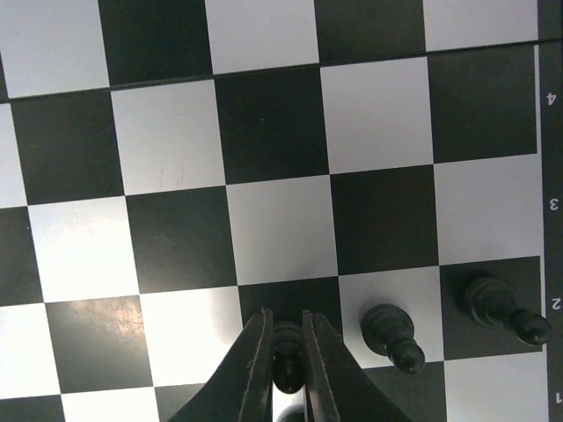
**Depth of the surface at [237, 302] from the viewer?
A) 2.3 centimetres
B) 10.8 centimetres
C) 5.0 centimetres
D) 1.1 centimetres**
B

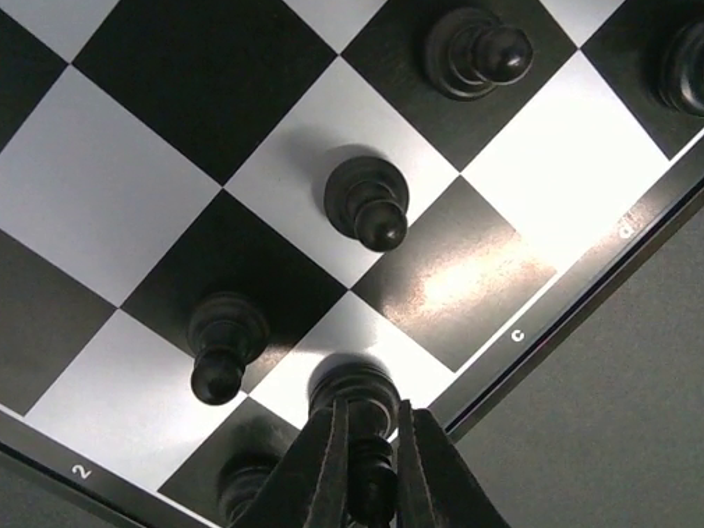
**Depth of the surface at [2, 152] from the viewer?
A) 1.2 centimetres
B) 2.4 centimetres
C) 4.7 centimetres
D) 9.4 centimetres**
D

